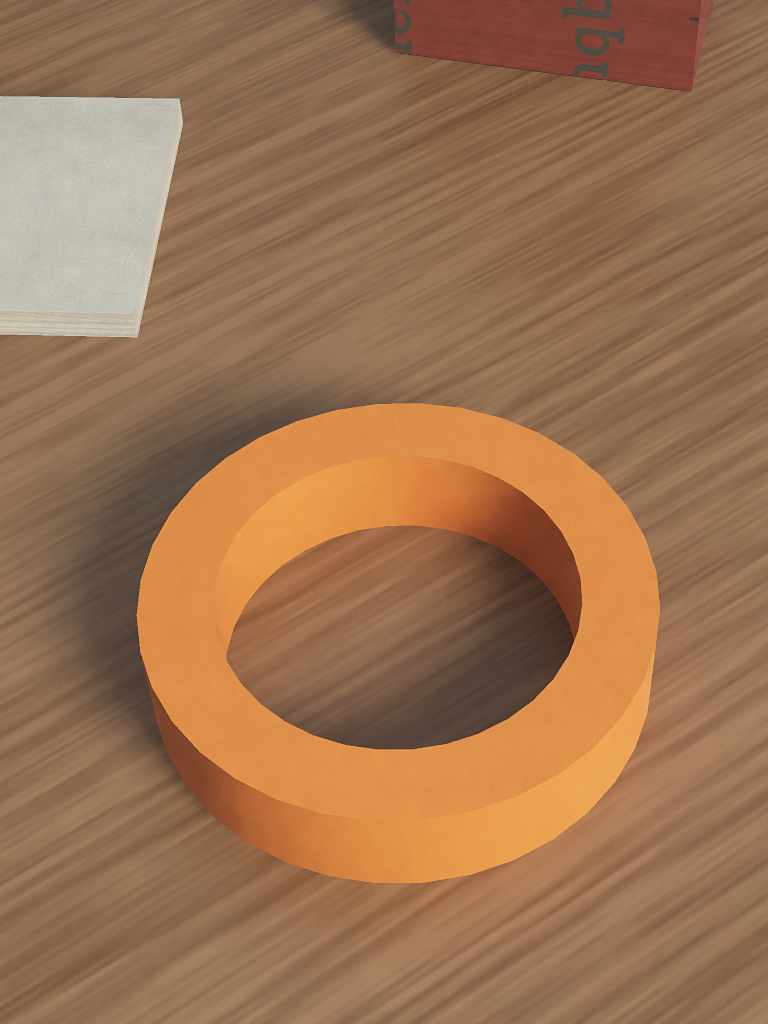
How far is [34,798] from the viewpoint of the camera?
0.391 meters

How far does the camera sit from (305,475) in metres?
0.413

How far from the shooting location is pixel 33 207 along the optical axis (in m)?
0.496

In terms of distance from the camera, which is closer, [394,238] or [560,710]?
[560,710]

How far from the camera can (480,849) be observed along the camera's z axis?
0.370 meters

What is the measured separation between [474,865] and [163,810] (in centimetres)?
6.5

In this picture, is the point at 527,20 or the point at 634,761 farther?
the point at 527,20

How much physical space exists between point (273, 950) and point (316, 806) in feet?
0.102

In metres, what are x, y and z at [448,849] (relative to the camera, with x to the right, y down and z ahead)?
(0.012, 0.065, 0.367)

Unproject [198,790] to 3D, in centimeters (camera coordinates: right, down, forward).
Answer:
(-3.8, 5.7, 38.5)

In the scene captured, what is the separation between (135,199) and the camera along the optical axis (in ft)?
1.630

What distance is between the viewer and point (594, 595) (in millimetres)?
389

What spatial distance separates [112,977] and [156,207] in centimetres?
21.4

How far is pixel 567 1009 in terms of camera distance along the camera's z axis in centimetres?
35.7

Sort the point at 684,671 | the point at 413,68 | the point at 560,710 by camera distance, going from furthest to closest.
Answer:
the point at 413,68, the point at 684,671, the point at 560,710

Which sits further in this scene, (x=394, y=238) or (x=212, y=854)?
(x=394, y=238)

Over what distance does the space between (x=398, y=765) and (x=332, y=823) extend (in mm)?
17

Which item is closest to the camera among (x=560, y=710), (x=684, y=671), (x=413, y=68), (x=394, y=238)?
(x=560, y=710)

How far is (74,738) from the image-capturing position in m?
0.400

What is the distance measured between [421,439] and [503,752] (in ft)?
0.272

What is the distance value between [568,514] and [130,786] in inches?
4.25

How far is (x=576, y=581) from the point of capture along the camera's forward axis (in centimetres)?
39.7

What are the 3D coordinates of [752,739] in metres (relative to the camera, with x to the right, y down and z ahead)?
(0.076, 0.047, 0.394)
